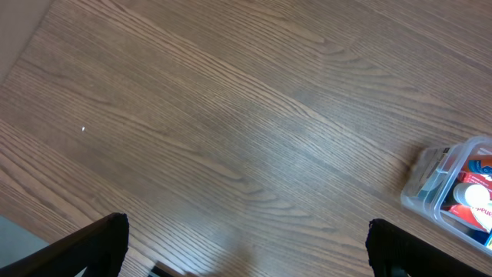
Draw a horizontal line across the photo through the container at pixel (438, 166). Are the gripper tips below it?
yes
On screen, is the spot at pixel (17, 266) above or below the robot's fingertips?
below
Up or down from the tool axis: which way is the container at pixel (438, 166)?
down
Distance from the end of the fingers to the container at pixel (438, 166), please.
39 cm
